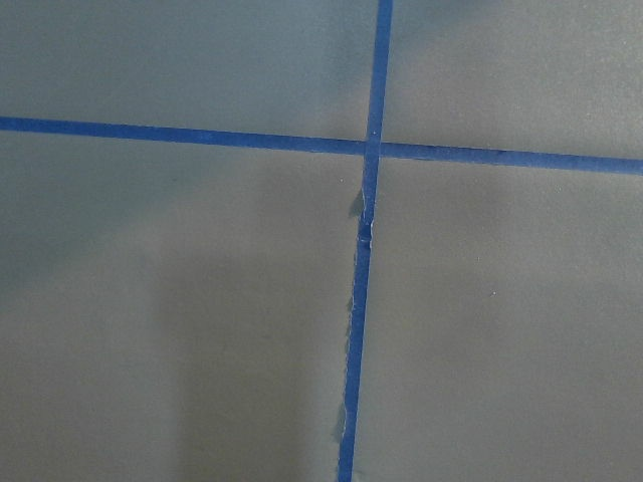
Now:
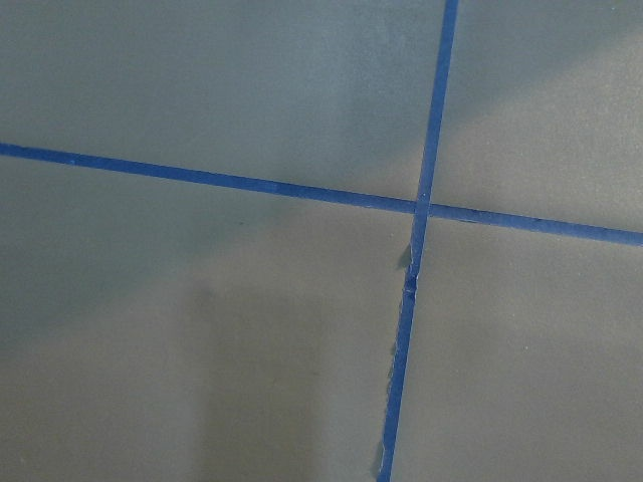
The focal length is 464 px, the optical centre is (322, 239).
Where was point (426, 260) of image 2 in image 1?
[380, 205]
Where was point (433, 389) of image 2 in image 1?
[395, 344]
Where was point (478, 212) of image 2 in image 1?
[435, 148]
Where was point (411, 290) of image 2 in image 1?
[365, 240]
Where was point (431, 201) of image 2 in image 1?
[382, 139]
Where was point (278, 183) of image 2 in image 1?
[213, 132]
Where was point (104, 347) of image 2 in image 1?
[40, 325]
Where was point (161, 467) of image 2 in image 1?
[111, 447]
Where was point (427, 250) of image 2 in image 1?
[381, 194]
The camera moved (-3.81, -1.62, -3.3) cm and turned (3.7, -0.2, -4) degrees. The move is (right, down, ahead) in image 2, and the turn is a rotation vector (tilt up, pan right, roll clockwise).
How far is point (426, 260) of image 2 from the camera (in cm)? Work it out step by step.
Same point in image 1: (380, 205)
Lens distortion: small
With the camera's turn undone = (380, 205) rotated by (-3.7, 0.2, 4) degrees = (383, 239)
Shift in x = 383 - 426 = -43 px
Pixels from centre = 383 - 322 = 61 px
Depth = (focal length * move right - pixels from centre * move ahead) / shift = (464 * (-3.81) - 61 * (-3.3)) / (-43) = (-1767.84 - (-201.3)) / (-43) = -1566.54 / (-43) = 36.4 cm
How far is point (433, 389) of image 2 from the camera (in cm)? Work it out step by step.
Same point in image 1: (395, 344)
Lens distortion: small
With the camera's turn undone = (395, 344) rotated by (-3.7, 0.2, 4) degrees = (389, 381)
Shift in x = 389 - 433 = -44 px
Pixels from centre = 389 - 322 = 67 px
Depth = (focal length * move right - pixels from centre * move ahead) / shift = (464 * (-3.81) - 67 * (-3.3)) / (-44) = (-1767.84 - (-221.1)) / (-44) = -1546.74 / (-44) = 35.2 cm
